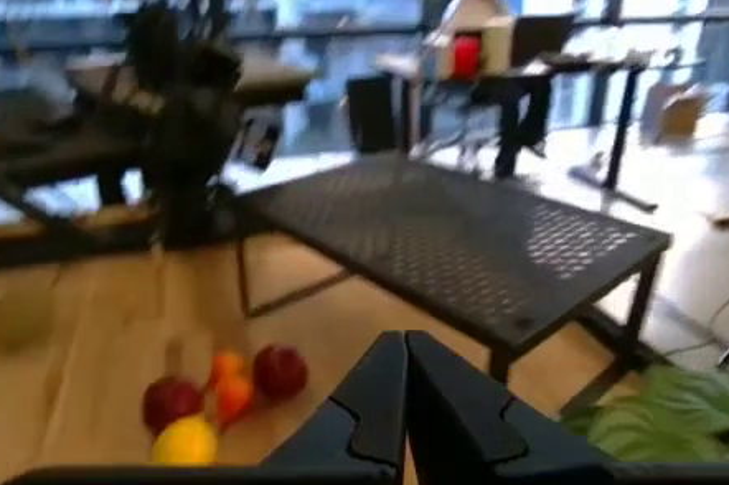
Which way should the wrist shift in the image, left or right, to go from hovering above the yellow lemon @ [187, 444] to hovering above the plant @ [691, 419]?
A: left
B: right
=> B: right
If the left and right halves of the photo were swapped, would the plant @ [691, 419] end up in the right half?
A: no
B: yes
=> A: no
